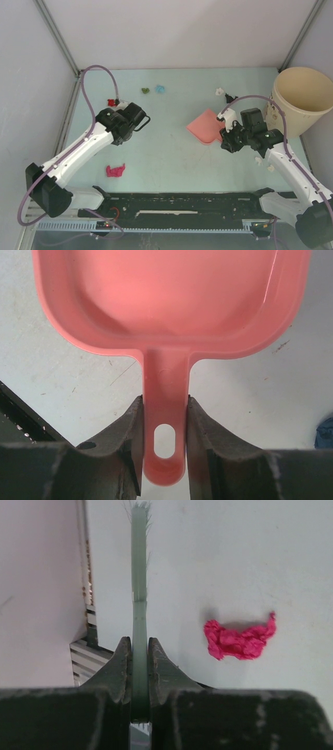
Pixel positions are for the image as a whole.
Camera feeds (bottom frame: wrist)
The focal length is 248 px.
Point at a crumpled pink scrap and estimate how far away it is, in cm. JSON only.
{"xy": [240, 640], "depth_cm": 29.4}
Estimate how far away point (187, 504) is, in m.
0.301
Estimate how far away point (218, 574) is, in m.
0.303
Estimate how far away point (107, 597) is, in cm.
42.8
